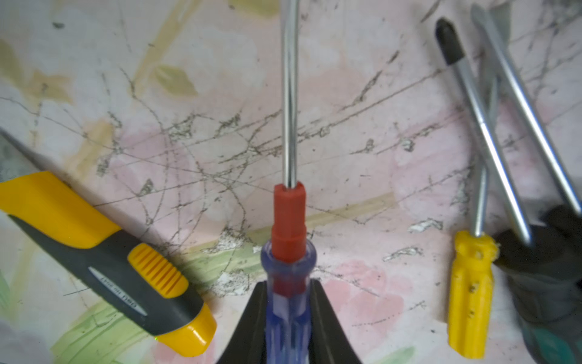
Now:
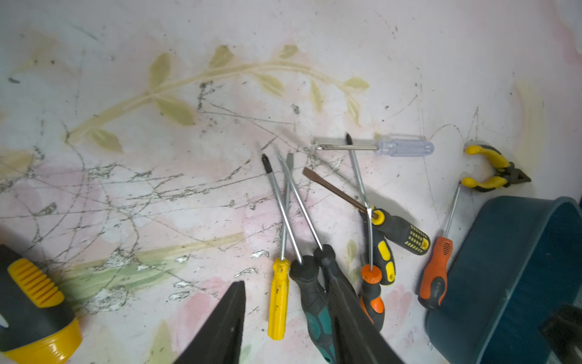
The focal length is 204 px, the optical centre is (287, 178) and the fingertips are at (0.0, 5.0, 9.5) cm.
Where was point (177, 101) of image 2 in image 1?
out of view
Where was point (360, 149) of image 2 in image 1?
out of view
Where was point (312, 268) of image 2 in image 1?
[569, 257]
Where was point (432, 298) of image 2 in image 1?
out of view
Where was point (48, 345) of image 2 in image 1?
[190, 331]
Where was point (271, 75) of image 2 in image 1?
out of view
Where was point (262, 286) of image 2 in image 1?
[430, 273]
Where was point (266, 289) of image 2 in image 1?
[437, 277]
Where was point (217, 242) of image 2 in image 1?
[352, 211]
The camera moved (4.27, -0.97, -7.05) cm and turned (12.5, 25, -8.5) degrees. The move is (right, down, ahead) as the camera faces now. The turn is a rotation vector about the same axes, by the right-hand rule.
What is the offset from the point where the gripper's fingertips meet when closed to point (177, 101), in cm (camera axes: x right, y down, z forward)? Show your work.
Same point in image 1: out of view, so can't triangulate
Depth by eye: about 15.6 cm
Right of the camera: about -8.5 cm
Down from the camera: about -5.5 cm
From the fingertips = (right, down, depth) - fingertips = (-8.5, -5.5, 15.6) - (0.0, 5.0, 9.5) = (-8.5, -10.5, 6.1) cm
Between the fingers? no
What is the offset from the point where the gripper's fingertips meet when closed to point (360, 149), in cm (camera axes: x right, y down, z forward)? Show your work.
Same point in image 1: out of view, so can't triangulate
Depth by eye: about 20.3 cm
Right of the camera: about 7.2 cm
Down from the camera: about -2.6 cm
From the fingertips = (right, down, depth) - fingertips = (7.2, -2.6, 20.3) - (0.0, 5.0, 9.5) = (7.2, -7.6, 10.8) cm
Between the fingers? no
